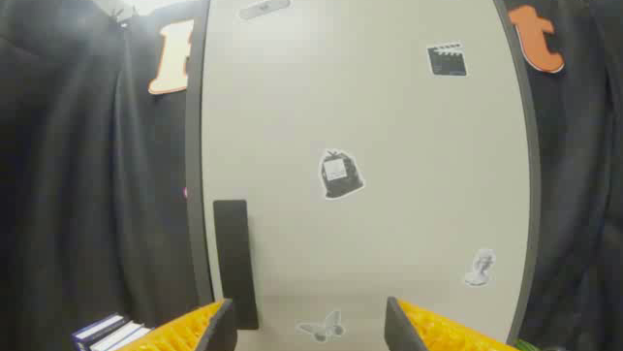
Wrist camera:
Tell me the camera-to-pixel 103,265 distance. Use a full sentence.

Relative to the camera, pixel 103,265 sits at a depth of 775 mm.

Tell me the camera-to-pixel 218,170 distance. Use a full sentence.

Relative to the camera, pixel 218,170 sits at a depth of 292 mm.

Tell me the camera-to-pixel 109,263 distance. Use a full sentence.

Relative to the camera, pixel 109,263 sits at a depth of 801 mm.

